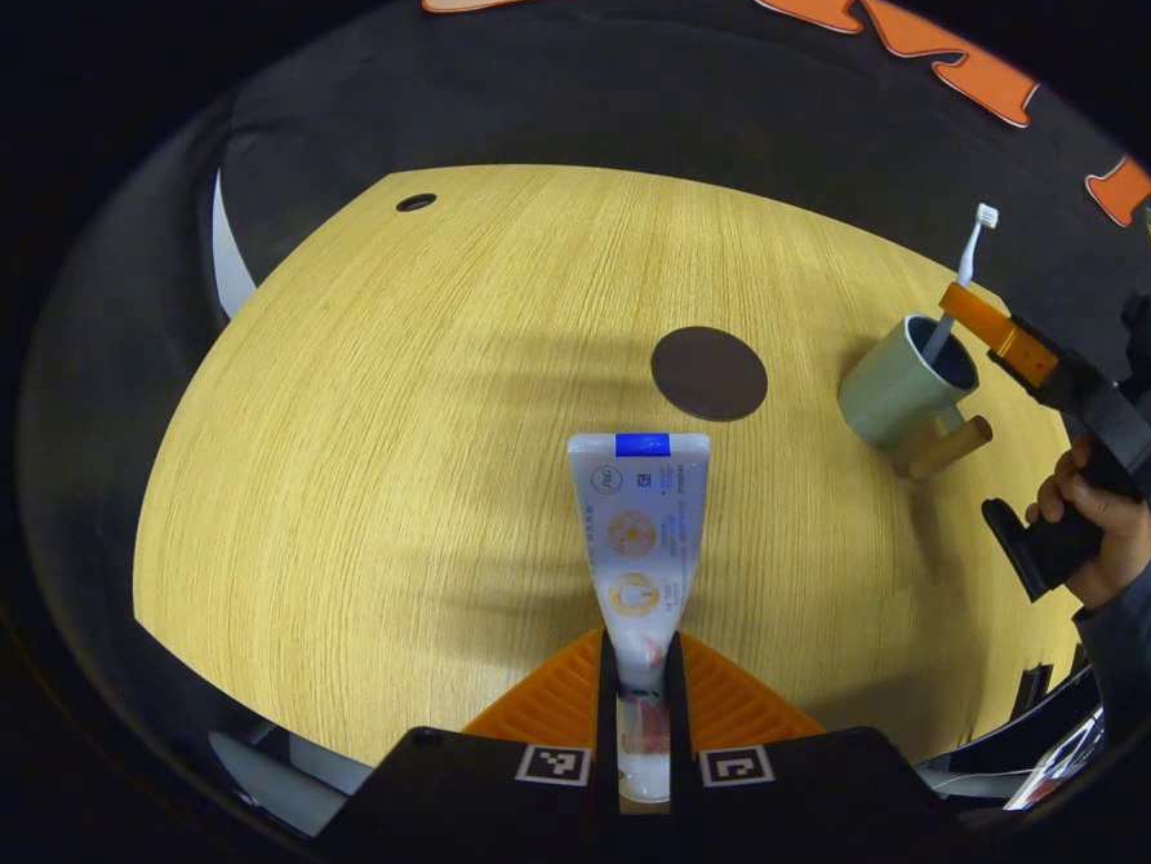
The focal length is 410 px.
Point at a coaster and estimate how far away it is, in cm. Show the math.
Pixel: (710, 373)
Edge pixels: (654, 346), (763, 401)
Size in pixels = sqrt((763 - 654)^2 + (401 - 346)^2) = 122 px
True size: about 10.3 cm
Distance from the camera = focal length * true size / size in pixels = 410 * 10.3 / 122 = 34.6 cm
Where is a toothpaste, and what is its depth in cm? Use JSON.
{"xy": [640, 523], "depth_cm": 12.0}
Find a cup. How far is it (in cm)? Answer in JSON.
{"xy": [897, 381], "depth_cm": 26.7}
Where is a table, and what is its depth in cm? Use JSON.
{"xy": [395, 439], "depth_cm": 26.7}
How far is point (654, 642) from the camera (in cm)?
12.4
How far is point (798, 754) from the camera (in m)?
0.06
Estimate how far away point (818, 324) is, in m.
0.38
